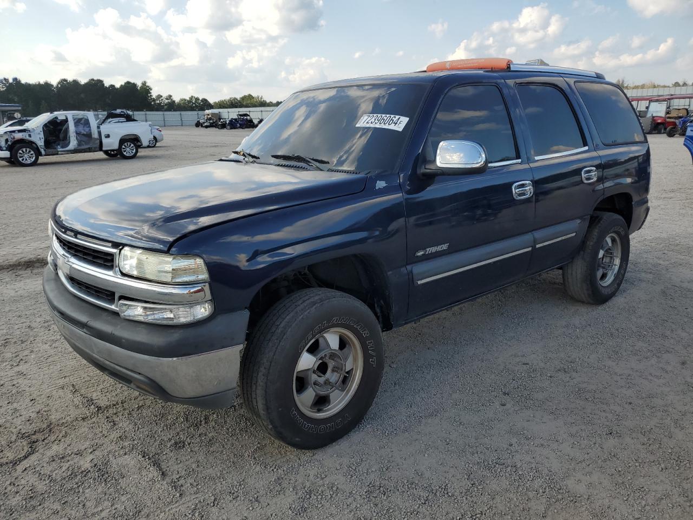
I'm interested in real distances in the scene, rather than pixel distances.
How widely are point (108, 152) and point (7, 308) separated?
54.0ft

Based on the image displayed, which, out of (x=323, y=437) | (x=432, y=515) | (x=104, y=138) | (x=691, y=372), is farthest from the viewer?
(x=104, y=138)

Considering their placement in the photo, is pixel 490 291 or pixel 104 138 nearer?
pixel 490 291

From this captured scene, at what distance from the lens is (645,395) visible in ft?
10.8

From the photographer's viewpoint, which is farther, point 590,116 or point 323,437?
point 590,116

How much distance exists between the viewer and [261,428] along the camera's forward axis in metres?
2.70

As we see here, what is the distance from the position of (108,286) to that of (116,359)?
1.10 feet

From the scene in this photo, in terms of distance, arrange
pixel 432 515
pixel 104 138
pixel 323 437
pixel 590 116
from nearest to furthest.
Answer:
pixel 432 515, pixel 323 437, pixel 590 116, pixel 104 138

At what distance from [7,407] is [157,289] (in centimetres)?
169

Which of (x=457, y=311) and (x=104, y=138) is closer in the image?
(x=457, y=311)

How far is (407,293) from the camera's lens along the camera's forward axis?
3096 millimetres

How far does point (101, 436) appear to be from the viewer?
2.91 metres

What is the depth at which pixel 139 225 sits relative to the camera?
7.95 ft

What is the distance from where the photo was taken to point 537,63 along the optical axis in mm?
4699

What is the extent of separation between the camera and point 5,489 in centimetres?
251

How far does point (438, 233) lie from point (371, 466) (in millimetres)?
1367

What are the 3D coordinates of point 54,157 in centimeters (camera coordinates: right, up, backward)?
(-1146, 402, -2088)

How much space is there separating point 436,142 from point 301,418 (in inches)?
69.8

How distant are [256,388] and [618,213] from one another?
13.3 feet

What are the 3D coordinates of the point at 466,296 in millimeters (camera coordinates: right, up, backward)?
(800, -243, -3533)

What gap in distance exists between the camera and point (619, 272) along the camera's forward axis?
4.88m

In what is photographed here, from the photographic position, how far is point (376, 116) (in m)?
3.28

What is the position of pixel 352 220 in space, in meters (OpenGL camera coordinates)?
(0.03, 0.21, -2.76)
